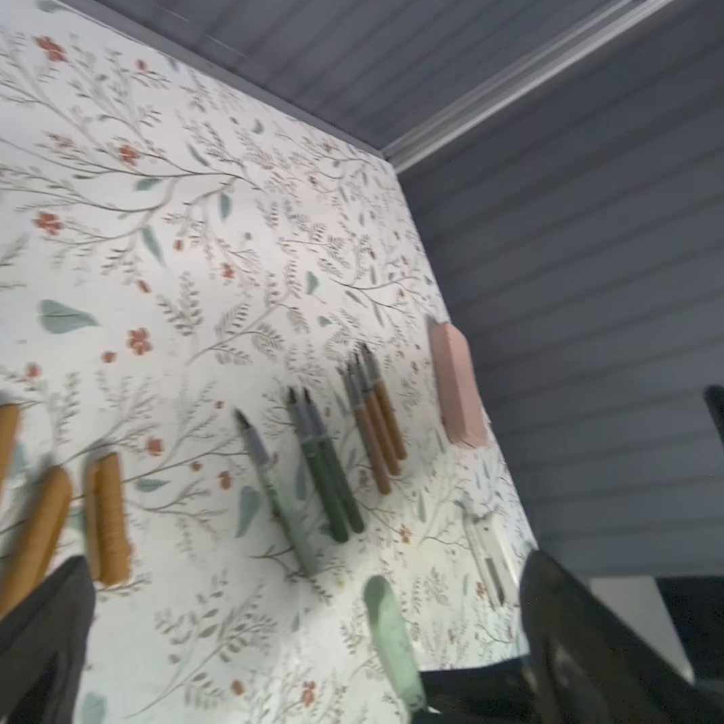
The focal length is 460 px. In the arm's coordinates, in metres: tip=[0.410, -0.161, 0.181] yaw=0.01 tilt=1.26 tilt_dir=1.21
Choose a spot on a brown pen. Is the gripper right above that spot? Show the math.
Brown pen: pixel (373, 366)
Where the gripper would land: (1, 618)
Gap right in the image ≈ 0.287 m
Gap up in the image ≈ 0.229 m
Image right, in the arm's axes = (cos(yaw), sin(yaw)) = (cos(0.01), sin(0.01)) = (1.000, 0.010)
Image up, in the arm's axes = (-sin(yaw), cos(yaw)) = (-0.010, 1.000)
Move = gap right × image right + gap up × image up = 0.287 × (1.000, 0.010) + 0.229 × (-0.010, 1.000) = (0.285, 0.232) m
New position = tip + move = (0.410, -0.161) + (0.285, 0.232) = (0.695, 0.071) m
Distance to move = √(0.285² + 0.232²) = 0.367 m
Lined up (within 0.02 m)? 0.367 ≥ 0.02, so no
